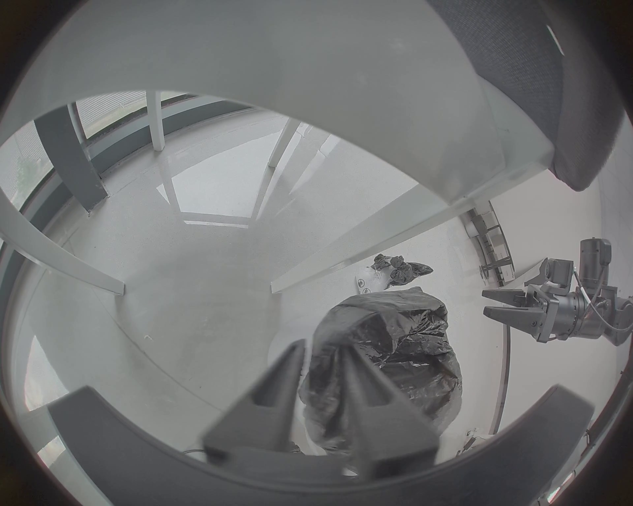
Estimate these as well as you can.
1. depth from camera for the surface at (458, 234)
In this image, the depth of the surface at (458, 234) is roughly 1.364 m.
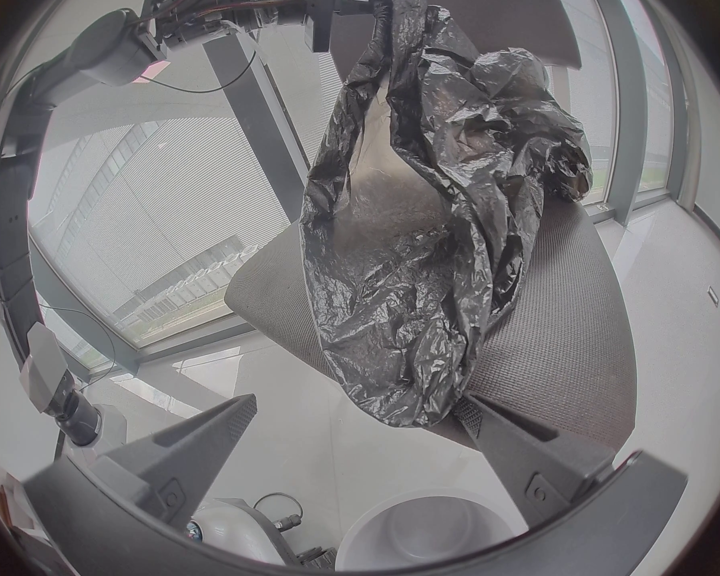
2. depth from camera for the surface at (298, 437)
In this image, the depth of the surface at (298, 437) is roughly 0.455 m.
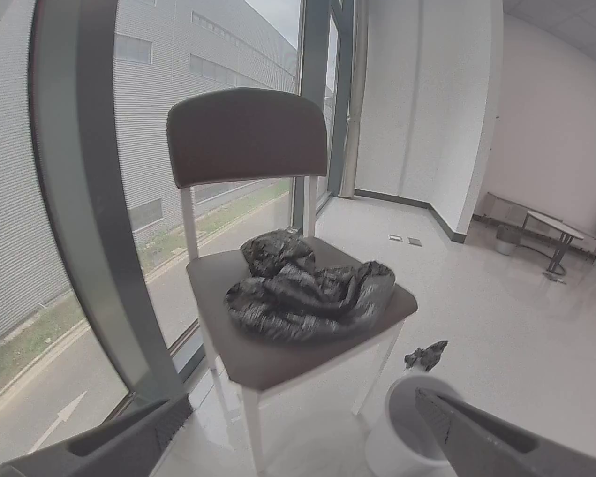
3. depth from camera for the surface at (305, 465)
In this image, the depth of the surface at (305, 465) is roughly 0.458 m.
